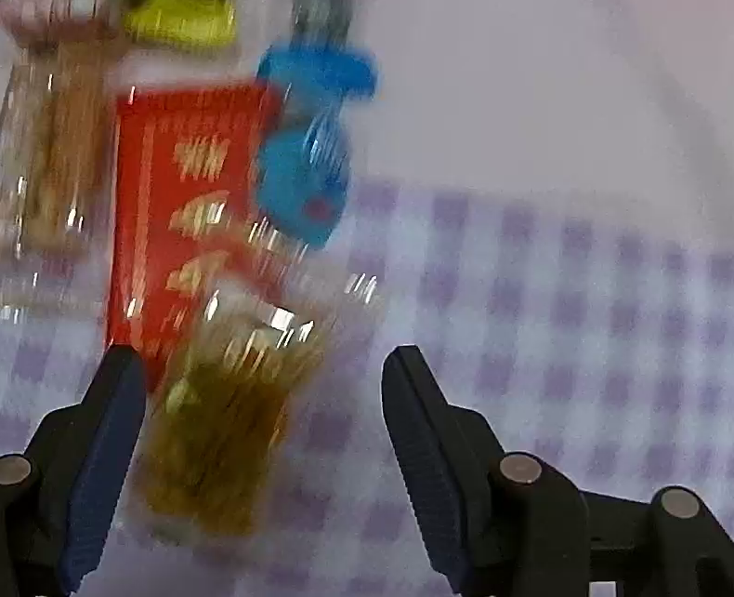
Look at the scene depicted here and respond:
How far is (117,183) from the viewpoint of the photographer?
6.81 inches

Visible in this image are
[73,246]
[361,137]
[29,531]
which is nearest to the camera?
[29,531]

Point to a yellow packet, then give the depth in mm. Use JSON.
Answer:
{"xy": [182, 16], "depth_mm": 180}

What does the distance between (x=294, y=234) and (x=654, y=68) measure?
18.3 centimetres

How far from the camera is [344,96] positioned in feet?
0.648

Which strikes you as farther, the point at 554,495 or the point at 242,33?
the point at 242,33

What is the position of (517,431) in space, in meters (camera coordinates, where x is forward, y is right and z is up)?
(0.192, 0.053, -0.047)

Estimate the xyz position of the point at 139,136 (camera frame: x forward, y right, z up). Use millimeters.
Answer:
(175, -75, 54)

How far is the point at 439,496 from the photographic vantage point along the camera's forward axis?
0.086 m

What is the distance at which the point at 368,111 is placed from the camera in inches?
7.88

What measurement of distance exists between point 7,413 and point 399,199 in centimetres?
15.5

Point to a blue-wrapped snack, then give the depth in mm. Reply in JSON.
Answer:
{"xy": [313, 99], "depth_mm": 171}

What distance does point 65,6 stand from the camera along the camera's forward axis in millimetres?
159

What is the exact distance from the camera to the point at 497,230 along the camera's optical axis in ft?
0.656

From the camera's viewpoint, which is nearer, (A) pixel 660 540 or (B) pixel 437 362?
(A) pixel 660 540

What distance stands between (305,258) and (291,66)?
0.066 meters

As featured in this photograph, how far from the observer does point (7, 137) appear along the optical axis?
16.0 centimetres

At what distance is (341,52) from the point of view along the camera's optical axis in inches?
7.50

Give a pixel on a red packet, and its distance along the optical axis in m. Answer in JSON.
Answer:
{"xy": [182, 192], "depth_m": 0.175}

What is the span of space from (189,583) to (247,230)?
0.119 m

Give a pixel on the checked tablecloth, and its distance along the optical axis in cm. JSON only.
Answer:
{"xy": [590, 285], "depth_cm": 20.4}
